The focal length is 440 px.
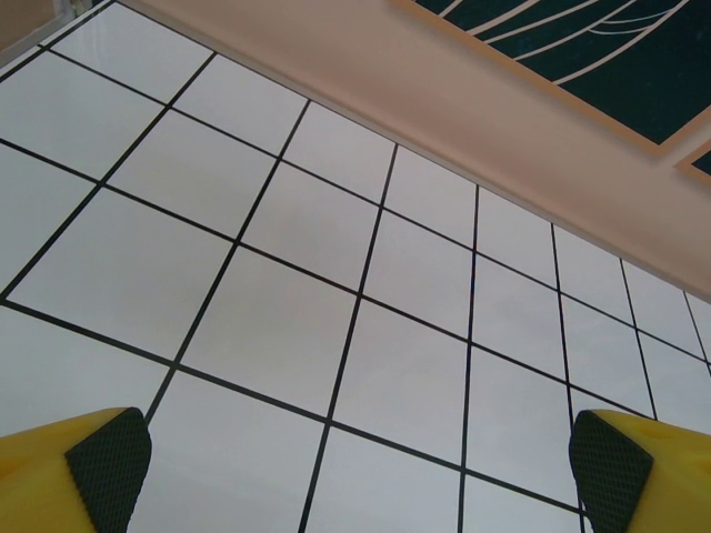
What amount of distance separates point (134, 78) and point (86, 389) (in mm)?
265

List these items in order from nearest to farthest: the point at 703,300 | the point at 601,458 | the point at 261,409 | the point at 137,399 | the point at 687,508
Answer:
the point at 687,508, the point at 601,458, the point at 137,399, the point at 261,409, the point at 703,300

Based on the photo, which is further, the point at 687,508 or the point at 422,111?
the point at 422,111

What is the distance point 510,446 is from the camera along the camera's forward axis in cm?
32.0

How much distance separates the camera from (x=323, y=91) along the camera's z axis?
0.460 m

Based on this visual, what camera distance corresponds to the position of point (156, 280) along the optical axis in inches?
11.12

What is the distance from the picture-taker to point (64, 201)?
11.25 inches

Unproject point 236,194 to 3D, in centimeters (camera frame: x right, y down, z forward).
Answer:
(-9.2, -5.8, 34.4)

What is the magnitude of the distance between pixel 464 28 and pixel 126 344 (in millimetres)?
382

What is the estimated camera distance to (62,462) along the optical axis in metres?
0.069

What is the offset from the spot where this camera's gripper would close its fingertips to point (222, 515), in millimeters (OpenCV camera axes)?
(-70, 95, 135)

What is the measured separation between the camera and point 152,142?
339 millimetres

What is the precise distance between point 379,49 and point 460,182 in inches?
6.19

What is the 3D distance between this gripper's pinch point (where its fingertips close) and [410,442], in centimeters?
21.6

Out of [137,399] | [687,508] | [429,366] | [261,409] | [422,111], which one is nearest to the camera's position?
[687,508]

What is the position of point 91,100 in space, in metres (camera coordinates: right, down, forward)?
(-0.203, -0.131, 0.338)

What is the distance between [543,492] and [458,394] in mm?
89

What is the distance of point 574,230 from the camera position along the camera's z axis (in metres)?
0.508

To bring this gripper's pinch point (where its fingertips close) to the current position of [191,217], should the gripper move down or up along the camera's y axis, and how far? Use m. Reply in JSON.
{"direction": "up", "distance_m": 0.072}

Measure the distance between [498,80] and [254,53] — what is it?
246 mm

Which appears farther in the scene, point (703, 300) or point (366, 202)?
point (703, 300)

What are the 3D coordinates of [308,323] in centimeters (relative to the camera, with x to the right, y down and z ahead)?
(-3.2, 3.8, 30.9)

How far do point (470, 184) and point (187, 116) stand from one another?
11.37 inches

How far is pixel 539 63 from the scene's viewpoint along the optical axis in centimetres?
40.9

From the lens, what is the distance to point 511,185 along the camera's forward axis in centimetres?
50.4

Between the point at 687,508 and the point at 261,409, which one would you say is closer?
the point at 687,508

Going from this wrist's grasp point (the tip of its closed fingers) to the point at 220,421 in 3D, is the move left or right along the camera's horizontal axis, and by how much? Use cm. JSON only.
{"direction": "left", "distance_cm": 7.8}
